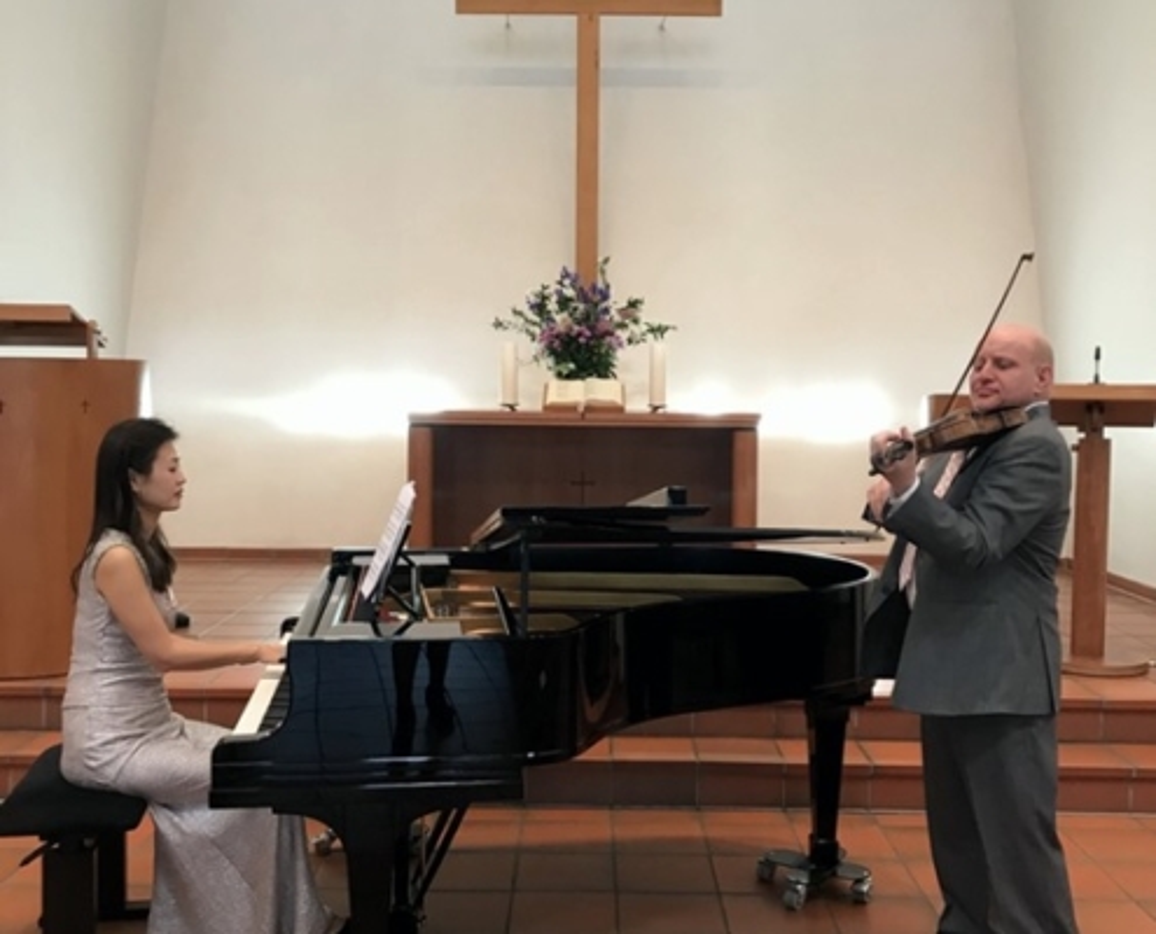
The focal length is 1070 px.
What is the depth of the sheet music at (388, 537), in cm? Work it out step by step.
Edges: (414, 481), (365, 602)
Actual size ≈ 26.9 cm
Size in the image = √((414 − 365)² + (602 − 481)²) = 131 px
Depth = focal length × actual size ÷ size in the image = 1070 × 26.9 ÷ 131 = 219.7 cm
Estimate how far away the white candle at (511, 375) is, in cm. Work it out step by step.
Edges: (510, 340), (510, 410)
Actual size ≈ 35.2 cm
Size in the image = 410 − 340 = 70 px
Depth = focal length × actual size ÷ size in the image = 1070 × 35.2 ÷ 70 = 538.1 cm
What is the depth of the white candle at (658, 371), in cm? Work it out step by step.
Edges: (657, 339), (657, 411)
Actual size ≈ 36.7 cm
Size in the image = 411 − 339 = 72 px
Depth = focal length × actual size ÷ size in the image = 1070 × 36.7 ÷ 72 = 545.4 cm
